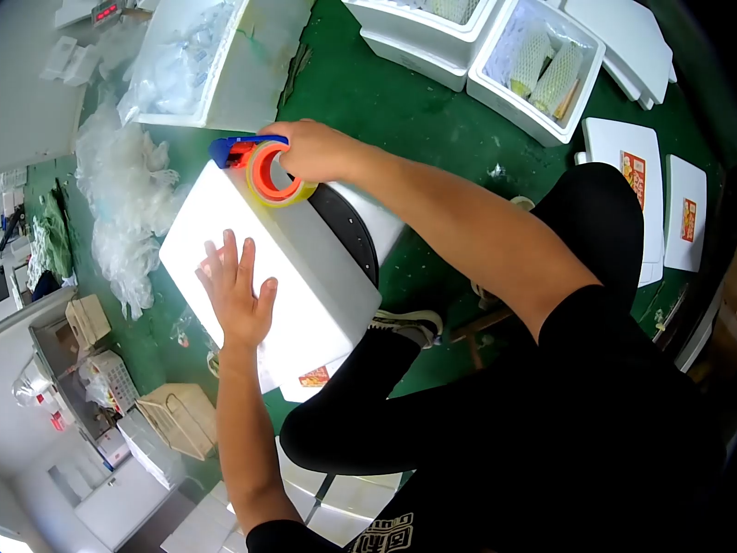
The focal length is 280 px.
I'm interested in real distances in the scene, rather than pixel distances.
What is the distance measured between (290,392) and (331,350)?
2.426 ft

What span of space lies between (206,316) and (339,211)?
12.01 inches

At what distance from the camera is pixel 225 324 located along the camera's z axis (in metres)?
0.378

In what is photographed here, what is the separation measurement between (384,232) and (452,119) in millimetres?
396

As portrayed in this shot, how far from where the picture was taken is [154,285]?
3.792 feet

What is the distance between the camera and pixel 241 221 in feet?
1.175

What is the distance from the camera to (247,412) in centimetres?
32.2

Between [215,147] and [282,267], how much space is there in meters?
0.199

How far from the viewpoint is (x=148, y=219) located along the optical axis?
0.903m

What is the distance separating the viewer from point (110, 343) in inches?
65.30

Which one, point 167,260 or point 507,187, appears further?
point 507,187

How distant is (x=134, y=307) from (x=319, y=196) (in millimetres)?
1306

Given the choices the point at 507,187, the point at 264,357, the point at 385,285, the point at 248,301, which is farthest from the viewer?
the point at 385,285

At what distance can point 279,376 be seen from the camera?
0.435 metres

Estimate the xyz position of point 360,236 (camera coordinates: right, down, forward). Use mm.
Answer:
(-13, -70, 501)

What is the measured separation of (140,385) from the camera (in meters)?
1.824

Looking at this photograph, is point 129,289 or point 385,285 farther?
point 129,289

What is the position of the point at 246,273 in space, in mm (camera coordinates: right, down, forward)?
(-167, -4, 363)

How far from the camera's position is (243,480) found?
0.266 m

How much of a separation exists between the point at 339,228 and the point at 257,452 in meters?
0.382

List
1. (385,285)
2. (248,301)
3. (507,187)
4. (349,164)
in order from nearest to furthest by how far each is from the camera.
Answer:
(349,164)
(248,301)
(507,187)
(385,285)

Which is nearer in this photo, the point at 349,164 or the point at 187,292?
the point at 349,164

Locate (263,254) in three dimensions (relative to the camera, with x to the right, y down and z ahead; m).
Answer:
(-0.143, -0.031, 0.368)
